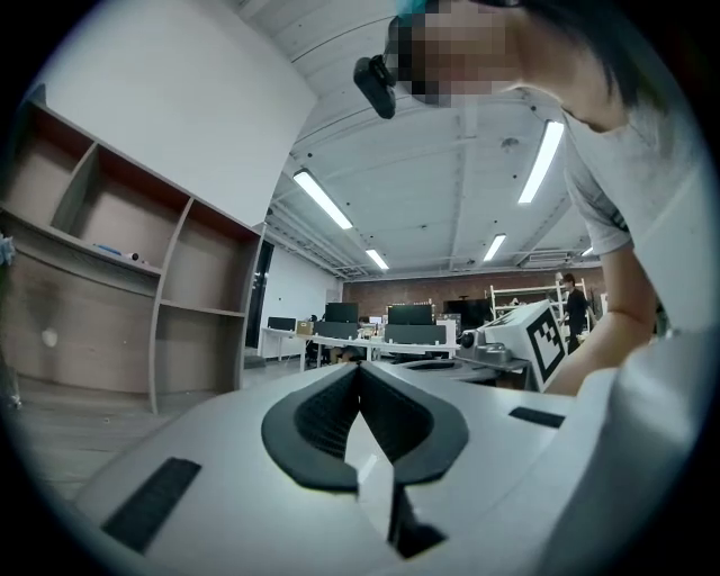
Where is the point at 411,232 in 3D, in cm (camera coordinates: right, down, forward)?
(112.4, -112.6, 339.9)

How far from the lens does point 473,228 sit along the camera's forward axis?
300.4 centimetres

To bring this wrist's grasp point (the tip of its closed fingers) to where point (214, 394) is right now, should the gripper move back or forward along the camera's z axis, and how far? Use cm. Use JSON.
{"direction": "forward", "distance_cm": 28.9}

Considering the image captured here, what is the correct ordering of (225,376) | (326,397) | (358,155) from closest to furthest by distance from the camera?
(326,397) → (225,376) → (358,155)

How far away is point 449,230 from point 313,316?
13.100 ft

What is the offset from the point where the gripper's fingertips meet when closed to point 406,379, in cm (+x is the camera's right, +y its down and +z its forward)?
(1.8, -0.3, -2.9)

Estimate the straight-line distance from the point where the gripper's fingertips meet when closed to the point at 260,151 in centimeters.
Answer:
102.2

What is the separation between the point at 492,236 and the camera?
317.7cm

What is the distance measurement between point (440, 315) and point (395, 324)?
0.644m

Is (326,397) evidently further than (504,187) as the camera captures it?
No

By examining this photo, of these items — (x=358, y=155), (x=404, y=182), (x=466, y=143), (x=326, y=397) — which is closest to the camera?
(x=326, y=397)

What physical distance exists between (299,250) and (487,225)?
428.5cm

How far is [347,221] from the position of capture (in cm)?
246.0

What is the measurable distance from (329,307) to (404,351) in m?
1.489

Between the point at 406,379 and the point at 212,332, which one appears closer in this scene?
the point at 406,379

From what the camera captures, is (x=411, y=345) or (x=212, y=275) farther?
(x=411, y=345)

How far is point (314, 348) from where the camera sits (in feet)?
11.168

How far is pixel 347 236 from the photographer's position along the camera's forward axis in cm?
364.3

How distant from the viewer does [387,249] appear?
4.170m

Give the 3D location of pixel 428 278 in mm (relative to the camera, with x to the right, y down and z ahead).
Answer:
(2135, -215, 4930)

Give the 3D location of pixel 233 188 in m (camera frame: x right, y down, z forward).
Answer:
(-0.511, -0.400, 0.547)

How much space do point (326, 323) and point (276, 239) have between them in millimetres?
2243

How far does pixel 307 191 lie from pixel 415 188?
5.064 feet

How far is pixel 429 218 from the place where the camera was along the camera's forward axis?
2.915m

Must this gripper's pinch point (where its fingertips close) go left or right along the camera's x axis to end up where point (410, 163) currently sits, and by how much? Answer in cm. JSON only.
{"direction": "right", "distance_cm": 65.3}

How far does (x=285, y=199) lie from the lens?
2483mm

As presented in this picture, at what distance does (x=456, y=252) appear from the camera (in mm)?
3767
